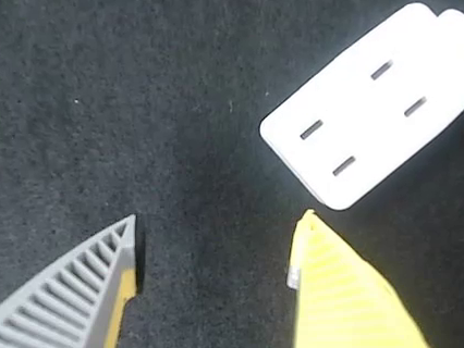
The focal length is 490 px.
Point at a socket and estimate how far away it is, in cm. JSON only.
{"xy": [374, 101], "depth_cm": 12.0}
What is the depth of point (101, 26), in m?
0.145
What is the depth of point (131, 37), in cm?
14.4
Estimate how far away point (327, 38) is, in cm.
13.9
